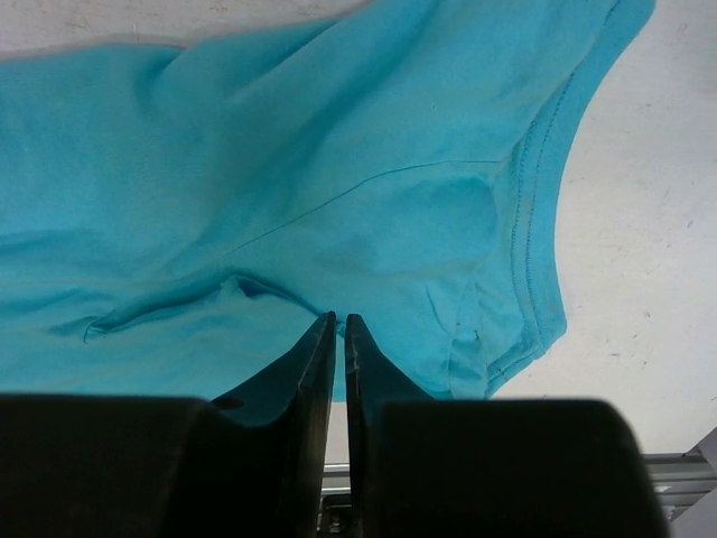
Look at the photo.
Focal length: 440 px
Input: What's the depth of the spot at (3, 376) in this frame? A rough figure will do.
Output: 24 cm.
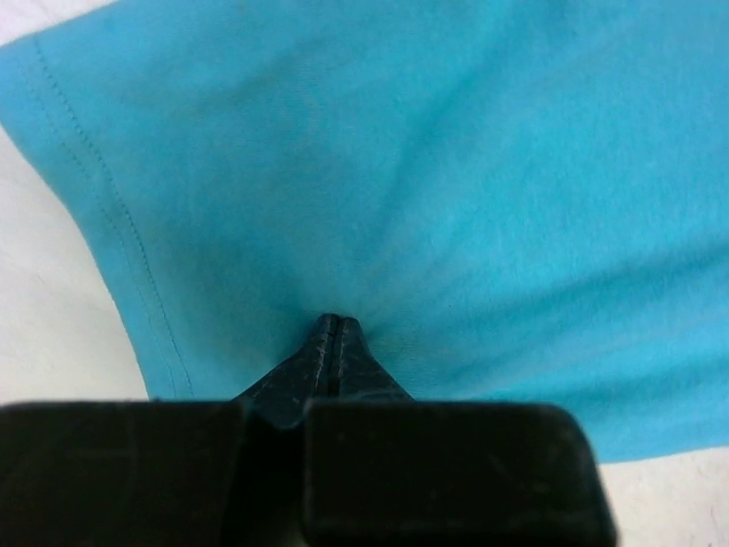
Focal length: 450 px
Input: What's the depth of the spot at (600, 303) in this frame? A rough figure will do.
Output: 13 cm.
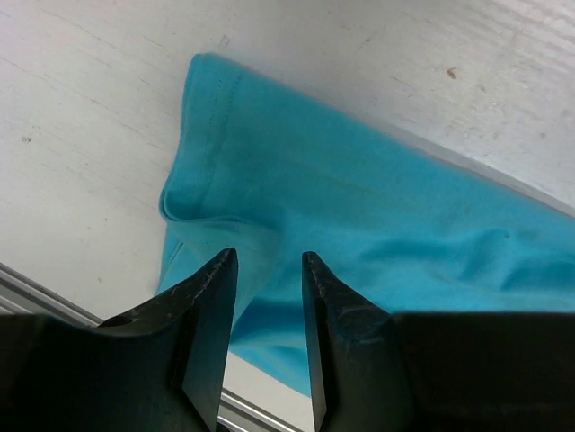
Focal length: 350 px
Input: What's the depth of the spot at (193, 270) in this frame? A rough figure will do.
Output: 21 cm.
